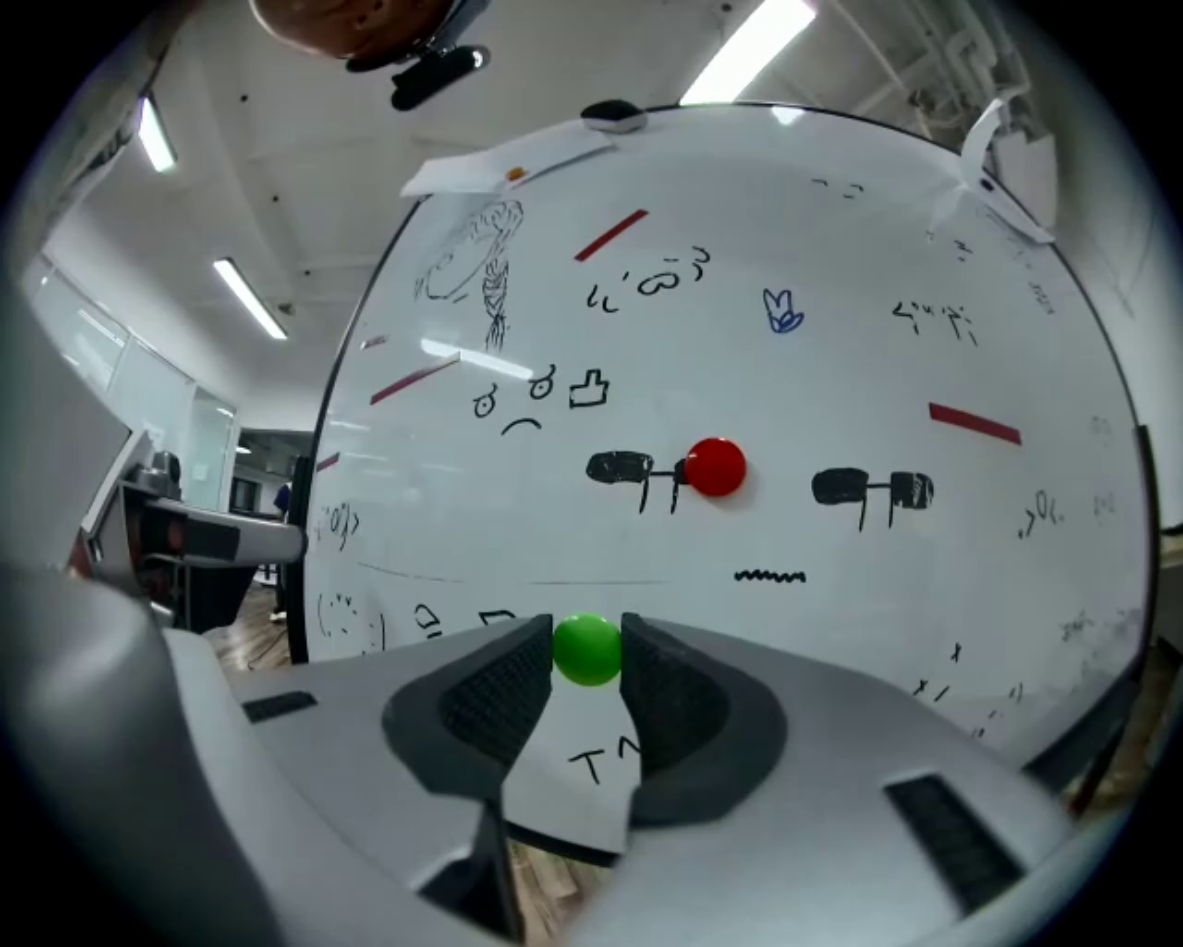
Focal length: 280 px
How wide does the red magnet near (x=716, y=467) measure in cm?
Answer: 3.0 cm
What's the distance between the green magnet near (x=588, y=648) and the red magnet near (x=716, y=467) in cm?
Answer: 9.9 cm
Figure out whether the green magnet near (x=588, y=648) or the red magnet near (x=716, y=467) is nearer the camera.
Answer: The green magnet
